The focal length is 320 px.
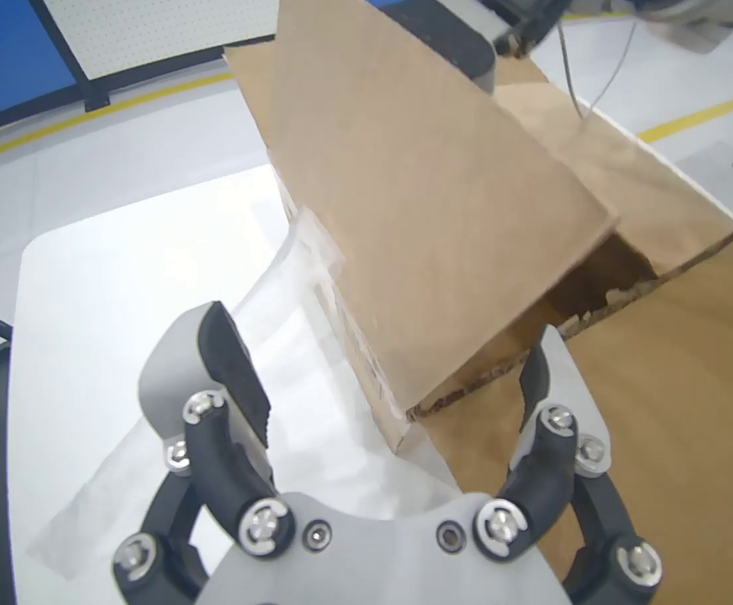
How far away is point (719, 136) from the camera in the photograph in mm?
1633

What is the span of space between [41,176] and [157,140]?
1.622 feet

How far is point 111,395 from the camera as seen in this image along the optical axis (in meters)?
0.322

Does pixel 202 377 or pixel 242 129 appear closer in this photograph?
pixel 202 377

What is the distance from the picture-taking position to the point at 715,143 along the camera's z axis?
1.587 m

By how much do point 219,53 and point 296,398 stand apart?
230.4 centimetres

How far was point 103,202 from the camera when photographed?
4.116 feet

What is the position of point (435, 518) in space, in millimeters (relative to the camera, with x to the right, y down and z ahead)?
(13, 42, 59)

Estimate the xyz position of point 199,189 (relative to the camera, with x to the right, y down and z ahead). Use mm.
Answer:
(-245, -166, 475)

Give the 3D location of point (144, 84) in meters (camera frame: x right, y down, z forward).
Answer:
(-1.244, -1.218, 1.776)

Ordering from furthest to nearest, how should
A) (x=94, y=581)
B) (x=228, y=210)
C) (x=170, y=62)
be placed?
(x=170, y=62), (x=228, y=210), (x=94, y=581)

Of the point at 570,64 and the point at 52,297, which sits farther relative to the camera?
the point at 570,64

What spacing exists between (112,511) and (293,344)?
0.211 m

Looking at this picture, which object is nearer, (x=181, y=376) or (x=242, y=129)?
(x=181, y=376)

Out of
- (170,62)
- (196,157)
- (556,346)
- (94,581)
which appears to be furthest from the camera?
(170,62)

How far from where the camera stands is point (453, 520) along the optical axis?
2.31 inches

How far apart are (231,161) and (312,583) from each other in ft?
5.270

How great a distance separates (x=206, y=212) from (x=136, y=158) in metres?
1.338

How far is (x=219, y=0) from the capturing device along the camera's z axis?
1665mm

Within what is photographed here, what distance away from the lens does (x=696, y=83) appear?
1998 mm

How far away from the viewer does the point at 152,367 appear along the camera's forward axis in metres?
0.079

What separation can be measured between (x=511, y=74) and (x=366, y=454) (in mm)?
408

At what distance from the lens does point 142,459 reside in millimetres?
283
